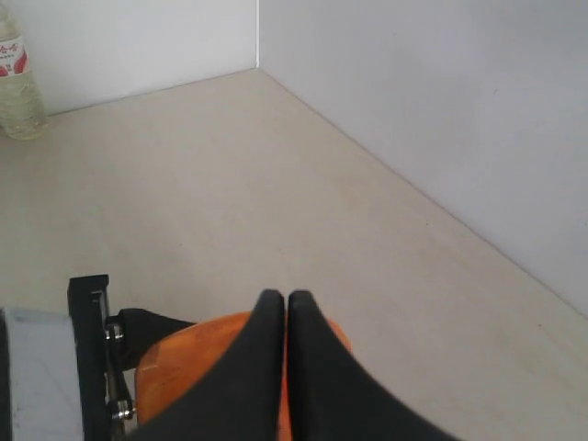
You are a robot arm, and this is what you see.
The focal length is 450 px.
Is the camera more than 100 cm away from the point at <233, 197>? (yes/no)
no
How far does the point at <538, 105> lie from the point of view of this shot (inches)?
17.6 in.
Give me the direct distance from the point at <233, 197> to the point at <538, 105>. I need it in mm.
About 357 mm, straight-line.
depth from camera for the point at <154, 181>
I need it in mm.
Close to 596 mm.
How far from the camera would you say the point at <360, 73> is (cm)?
That's 63.3 cm.
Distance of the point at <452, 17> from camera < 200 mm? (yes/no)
no
